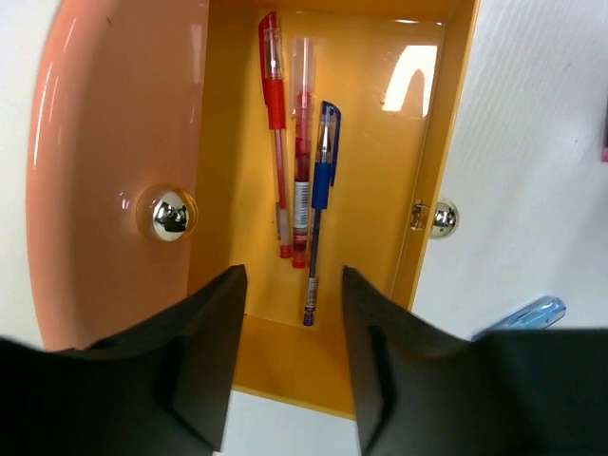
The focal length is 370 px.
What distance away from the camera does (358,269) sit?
24.8cm

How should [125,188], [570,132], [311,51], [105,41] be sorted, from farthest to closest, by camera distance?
1. [570,132]
2. [311,51]
3. [125,188]
4. [105,41]

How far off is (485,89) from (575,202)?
0.394 ft

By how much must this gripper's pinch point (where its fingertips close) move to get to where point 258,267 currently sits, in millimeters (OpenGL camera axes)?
(-28, -9, -114)

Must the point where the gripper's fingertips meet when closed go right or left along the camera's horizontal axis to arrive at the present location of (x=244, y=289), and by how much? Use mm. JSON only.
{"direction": "left", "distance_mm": 19}

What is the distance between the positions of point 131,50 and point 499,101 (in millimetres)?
280

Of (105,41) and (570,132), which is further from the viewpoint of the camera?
(570,132)

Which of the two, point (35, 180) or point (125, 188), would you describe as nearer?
point (35, 180)

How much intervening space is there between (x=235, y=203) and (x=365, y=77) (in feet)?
0.378

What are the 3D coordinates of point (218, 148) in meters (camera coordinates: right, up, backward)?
(-0.057, 0.052, -0.241)

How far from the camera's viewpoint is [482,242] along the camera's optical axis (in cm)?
32.8

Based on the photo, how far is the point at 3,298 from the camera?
0.111 meters

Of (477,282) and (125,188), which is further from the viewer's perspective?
(477,282)

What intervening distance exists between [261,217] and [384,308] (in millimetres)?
166

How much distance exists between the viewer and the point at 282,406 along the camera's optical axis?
0.415 meters

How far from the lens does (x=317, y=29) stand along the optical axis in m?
0.215

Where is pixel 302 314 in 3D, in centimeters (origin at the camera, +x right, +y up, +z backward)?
(-0.4, -6.2, -26.6)

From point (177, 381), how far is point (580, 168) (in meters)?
0.344

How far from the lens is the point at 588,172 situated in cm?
29.8

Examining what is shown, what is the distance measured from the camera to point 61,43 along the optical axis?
9.8 cm

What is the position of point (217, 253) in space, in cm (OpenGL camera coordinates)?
(-6.3, -1.7, -26.1)

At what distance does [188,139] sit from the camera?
6.30 inches

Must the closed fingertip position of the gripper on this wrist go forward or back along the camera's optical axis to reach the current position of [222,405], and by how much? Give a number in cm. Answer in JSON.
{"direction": "back", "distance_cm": 3.9}

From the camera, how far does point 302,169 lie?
0.767ft

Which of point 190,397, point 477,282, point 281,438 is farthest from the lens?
point 281,438

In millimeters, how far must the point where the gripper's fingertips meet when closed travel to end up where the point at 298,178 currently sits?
99

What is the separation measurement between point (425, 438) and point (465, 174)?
0.296 metres
